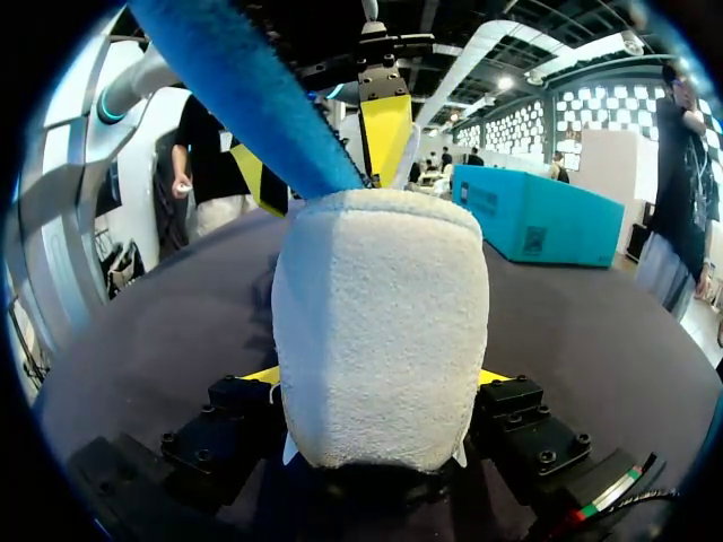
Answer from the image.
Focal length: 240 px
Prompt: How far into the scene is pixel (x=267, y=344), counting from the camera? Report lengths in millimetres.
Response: 173

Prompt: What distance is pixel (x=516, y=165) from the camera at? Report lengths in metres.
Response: 5.769

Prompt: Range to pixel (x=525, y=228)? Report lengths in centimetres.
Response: 30.1

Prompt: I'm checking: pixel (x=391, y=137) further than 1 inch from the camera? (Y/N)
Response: Y

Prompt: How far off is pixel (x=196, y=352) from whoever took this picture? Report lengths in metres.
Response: 0.152

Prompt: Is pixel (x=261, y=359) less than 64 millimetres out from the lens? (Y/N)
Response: N

